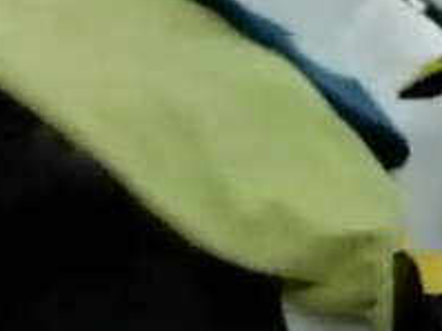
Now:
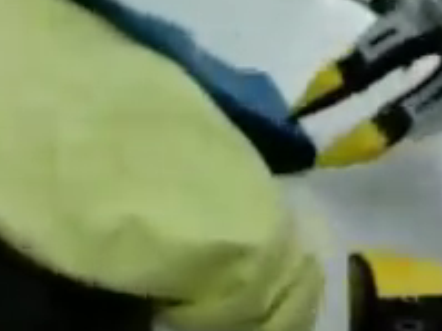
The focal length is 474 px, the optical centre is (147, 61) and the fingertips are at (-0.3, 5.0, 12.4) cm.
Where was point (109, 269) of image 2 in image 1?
[249, 249]
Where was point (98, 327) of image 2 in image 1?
[234, 305]
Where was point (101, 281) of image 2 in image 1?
[241, 260]
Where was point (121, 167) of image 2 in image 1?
[252, 154]
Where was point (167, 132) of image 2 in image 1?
[289, 123]
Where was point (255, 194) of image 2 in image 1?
[375, 186]
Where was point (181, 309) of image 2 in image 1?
[308, 290]
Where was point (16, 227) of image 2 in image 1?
[166, 205]
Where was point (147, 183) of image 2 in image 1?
[279, 170]
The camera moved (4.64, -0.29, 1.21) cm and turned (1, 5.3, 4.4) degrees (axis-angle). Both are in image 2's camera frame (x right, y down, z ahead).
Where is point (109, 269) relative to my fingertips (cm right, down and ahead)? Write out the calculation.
In image 1: (249, 249)
Lens distortion: too large to triangulate
Depth by eye: about 17.3 cm
Right of the camera: about -1.5 cm
Down from the camera: about 8.2 cm
Offset = (right, down, depth) - fingertips = (-1.5, 8.2, 17.3) - (-0.3, 5.0, 12.4) = (-1.2, 3.2, 4.9) cm
Between the fingers? no
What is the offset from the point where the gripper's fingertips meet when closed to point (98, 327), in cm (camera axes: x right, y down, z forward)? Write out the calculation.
In image 1: (234, 305)
Lens distortion: too large to triangulate
Depth by eye: about 16.6 cm
Right of the camera: about -1.9 cm
Down from the camera: about 10.6 cm
Offset = (right, down, depth) - fingertips = (-1.9, 10.6, 16.6) - (-0.3, 5.0, 12.4) = (-1.6, 5.6, 4.2) cm
Between the fingers? no
